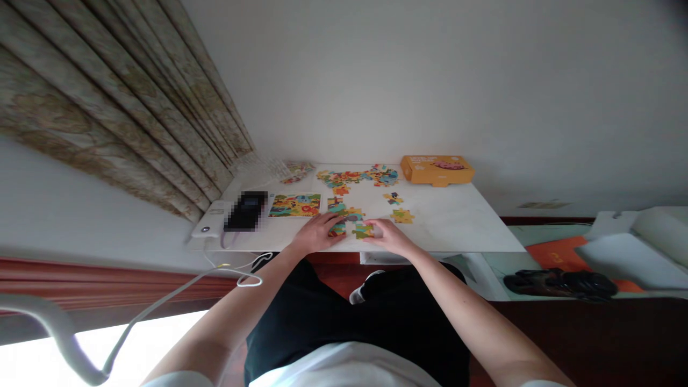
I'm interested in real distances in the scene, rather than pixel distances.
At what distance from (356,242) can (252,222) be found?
12.48 inches

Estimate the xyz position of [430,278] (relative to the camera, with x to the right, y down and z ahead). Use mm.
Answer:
(185, 230, 344)

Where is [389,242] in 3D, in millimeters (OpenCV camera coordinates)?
(115, 154, 400)

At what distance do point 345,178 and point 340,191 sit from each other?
0.077 meters

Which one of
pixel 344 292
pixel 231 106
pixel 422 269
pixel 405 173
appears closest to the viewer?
pixel 422 269

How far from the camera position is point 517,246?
45.8cm

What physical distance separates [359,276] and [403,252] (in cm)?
85.8

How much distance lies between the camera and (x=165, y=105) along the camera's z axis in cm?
33.8

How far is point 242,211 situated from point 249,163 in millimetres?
210

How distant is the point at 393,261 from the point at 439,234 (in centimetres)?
43.3

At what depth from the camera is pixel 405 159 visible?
0.645m

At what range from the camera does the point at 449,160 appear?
0.646m

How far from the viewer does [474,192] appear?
60.7 centimetres

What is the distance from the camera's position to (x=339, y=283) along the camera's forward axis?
1037 millimetres

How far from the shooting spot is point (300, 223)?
0.498 meters

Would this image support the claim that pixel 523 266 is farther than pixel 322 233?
Yes

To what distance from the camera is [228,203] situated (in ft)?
1.706

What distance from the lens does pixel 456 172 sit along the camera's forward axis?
61.0 cm

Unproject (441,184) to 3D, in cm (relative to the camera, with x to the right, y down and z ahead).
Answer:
(37.1, -5.0, 61.8)

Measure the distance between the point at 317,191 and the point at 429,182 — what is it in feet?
1.358

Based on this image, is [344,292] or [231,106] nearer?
[231,106]

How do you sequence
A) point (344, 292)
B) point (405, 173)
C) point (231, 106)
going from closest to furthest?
point (231, 106)
point (405, 173)
point (344, 292)

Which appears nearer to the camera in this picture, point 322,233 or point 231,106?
point 322,233
